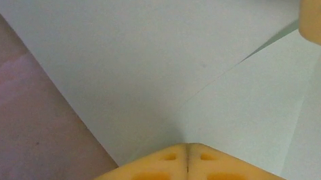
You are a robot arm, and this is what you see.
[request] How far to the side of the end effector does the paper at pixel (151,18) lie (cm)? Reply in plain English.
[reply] Relative to the jaws, the side-to-side position of the paper at pixel (151,18) is 1.1 cm to the left.
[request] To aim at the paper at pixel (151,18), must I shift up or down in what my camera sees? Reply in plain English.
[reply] As shown by the wrist cam, the gripper reaches the paper at pixel (151,18) in aim by moving up.
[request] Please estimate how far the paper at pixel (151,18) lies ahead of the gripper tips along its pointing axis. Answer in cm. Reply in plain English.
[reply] The approach depth from the fingertips to the paper at pixel (151,18) is about 0.8 cm.
